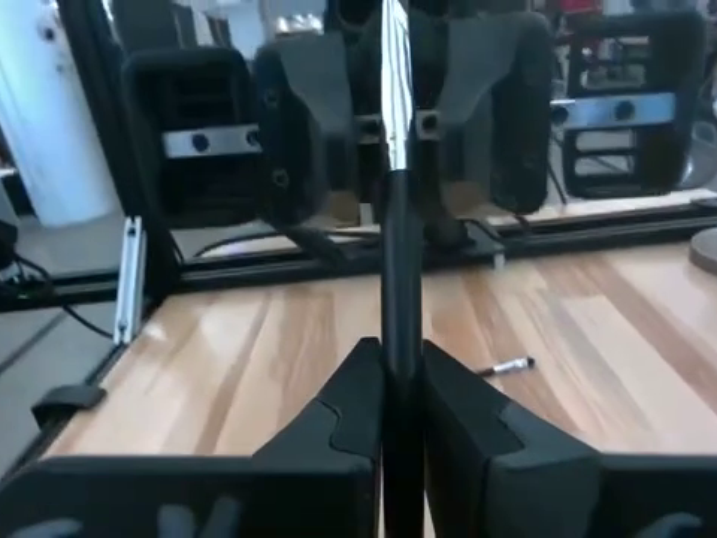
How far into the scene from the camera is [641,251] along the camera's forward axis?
1.820 ft

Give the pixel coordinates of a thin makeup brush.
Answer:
[384,256]

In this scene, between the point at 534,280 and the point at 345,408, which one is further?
the point at 534,280

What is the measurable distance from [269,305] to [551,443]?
50.1 cm

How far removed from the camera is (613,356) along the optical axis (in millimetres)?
392

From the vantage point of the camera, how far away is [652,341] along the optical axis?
404mm

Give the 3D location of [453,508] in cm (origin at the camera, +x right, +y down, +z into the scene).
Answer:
(1.4, 3.6, 7.3)

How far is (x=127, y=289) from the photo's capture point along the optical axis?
1.731 ft

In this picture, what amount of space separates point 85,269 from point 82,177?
11.510 ft

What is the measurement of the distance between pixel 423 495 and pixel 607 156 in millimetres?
123

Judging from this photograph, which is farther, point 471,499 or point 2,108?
point 2,108

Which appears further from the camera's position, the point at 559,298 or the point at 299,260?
the point at 299,260

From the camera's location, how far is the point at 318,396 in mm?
76

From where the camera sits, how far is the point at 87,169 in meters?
3.62

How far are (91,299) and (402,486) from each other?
2.061 feet

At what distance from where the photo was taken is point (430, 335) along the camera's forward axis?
0.45 meters

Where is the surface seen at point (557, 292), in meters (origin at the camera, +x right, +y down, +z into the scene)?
(0.203, 0.024, 0.497)

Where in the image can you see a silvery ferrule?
(392, 75)

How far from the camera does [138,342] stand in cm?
50.3
